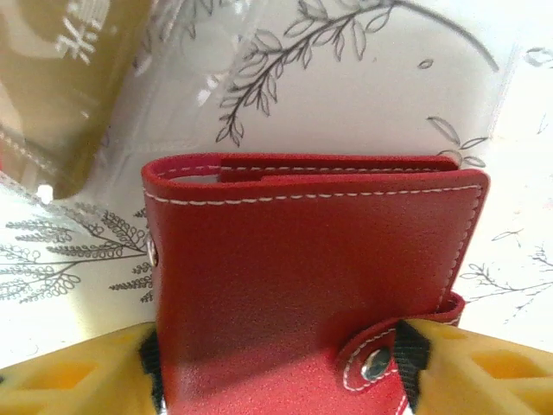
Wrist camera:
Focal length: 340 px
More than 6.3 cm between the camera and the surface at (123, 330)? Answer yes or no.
Yes.

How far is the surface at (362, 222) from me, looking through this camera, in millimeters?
The camera is 71 mm from the surface at (362, 222).

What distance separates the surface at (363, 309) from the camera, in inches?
Close to 3.3 in.

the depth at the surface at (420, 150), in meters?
That's 0.081 m.

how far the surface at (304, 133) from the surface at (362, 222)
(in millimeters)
I'd say 23 mm.

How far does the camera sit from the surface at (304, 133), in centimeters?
The depth is 7.5 cm.

